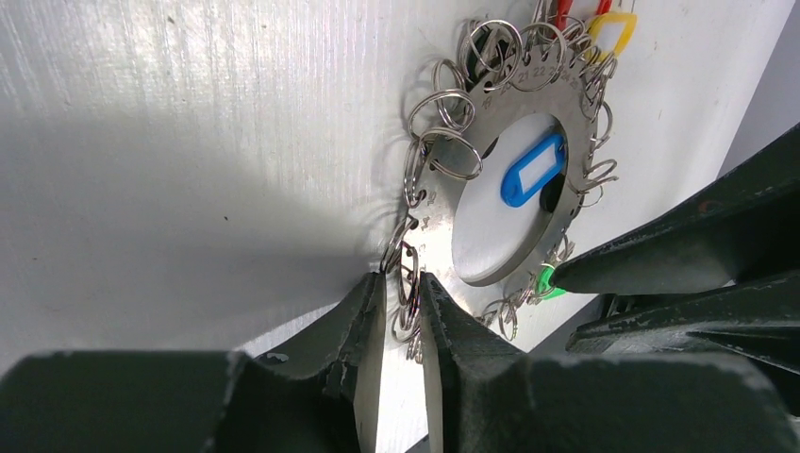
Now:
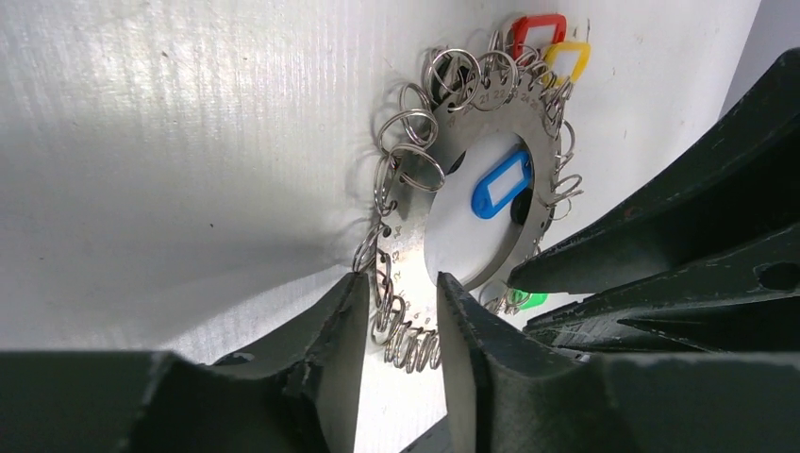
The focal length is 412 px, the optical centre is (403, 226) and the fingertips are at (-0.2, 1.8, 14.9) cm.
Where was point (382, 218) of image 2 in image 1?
[410, 209]
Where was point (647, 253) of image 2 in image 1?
[717, 254]
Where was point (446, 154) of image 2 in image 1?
[480, 138]
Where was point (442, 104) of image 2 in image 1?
[479, 83]
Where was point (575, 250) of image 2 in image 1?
[636, 248]
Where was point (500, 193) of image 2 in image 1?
[531, 180]
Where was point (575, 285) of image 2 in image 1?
[627, 286]
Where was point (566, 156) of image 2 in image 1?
[601, 139]
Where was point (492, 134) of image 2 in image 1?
[528, 116]
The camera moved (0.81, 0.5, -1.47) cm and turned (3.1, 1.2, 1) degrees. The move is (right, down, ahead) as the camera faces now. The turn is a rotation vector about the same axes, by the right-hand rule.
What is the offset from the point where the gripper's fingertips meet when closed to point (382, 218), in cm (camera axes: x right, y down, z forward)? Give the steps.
In image 1: (410, 209)
Lens distortion: small
With the camera's turn undone = (410, 209) rotated by (-3.1, -1.2, -1) degrees = (401, 231)
Shift in x = 401 − 382 = 19 px
Pixels from centre = 401 − 403 = -2 px
Depth = (focal length × move right − pixels from centre × move ahead) ÷ shift = (412 × 0.81 − (-2) × (-1.47)) ÷ 19 = (333.72 − 2.94) ÷ 19 = 330.78 ÷ 19 = 17.4 cm
Right of the camera = (x − centre x) × depth ÷ focal length = (382 − 403) × 17.4 ÷ 412 = -0.9 cm
Down from the camera = (y − centre y) × depth ÷ focal length = (218 − 226) × 17.4 ÷ 412 = -0.3 cm
From the fingertips = (right, down, depth) − fingertips = (-0.9, -0.3, 17.4) − (-0.2, 1.8, 14.9) = (-0.7, -2.1, 2.5) cm
Would closing now pinch that exact spot? no
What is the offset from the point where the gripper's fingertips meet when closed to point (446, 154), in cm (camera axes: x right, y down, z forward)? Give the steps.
In image 1: (480, 138)
Lens distortion: small
With the camera's turn undone = (480, 138) rotated by (-3.1, -1.2, -1) degrees = (469, 160)
Shift in x = 469 − 446 = 23 px
Pixels from centre = 469 − 403 = 66 px
Depth = (focal length × move right − pixels from centre × move ahead) ÷ shift = (412 × 0.81 − 66 × (-1.47)) ÷ 23 = (333.72 − (-97.02)) ÷ 23 = 430.74 ÷ 23 = 18.7 cm
Right of the camera = (x − centre x) × depth ÷ focal length = (446 − 403) × 18.7 ÷ 412 = 2.0 cm
Down from the camera = (y − centre y) × depth ÷ focal length = (154 − 226) × 18.7 ÷ 412 = -3.3 cm
From the fingertips = (right, down, depth) − fingertips = (2.0, -3.3, 18.7) − (-0.2, 1.8, 14.9) = (2.2, -5.1, 3.8) cm
Would closing now pinch that exact spot? no
